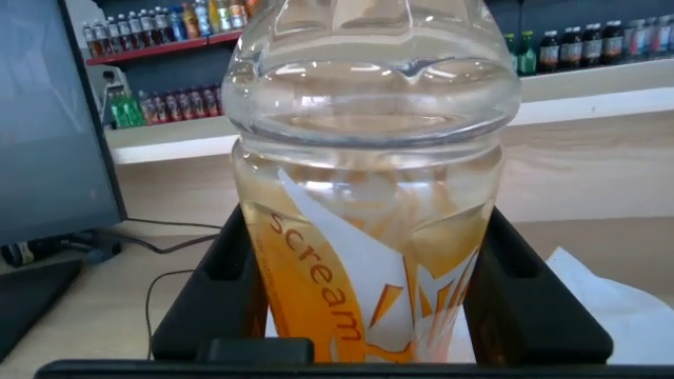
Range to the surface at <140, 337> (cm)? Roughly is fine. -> 33 cm
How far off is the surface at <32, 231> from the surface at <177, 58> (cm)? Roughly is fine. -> 164 cm
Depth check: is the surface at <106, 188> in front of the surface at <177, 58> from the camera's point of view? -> yes
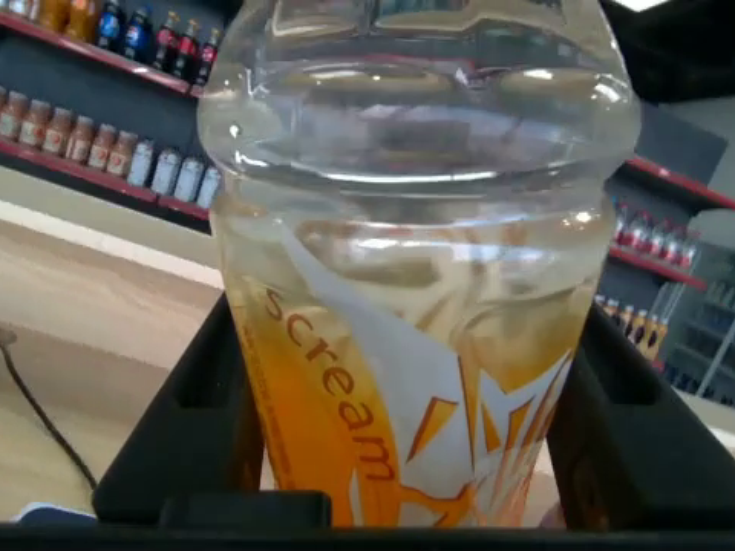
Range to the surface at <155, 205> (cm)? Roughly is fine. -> 177 cm
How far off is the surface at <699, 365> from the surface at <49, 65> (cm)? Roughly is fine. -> 306 cm
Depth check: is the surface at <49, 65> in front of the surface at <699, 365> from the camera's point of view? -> yes
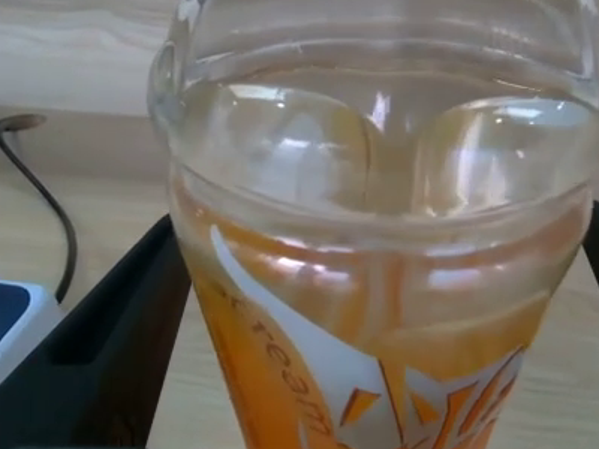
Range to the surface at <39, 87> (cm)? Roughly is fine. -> 49 cm
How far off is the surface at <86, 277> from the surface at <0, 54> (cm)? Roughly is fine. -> 30 cm
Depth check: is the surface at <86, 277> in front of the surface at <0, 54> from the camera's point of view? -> yes
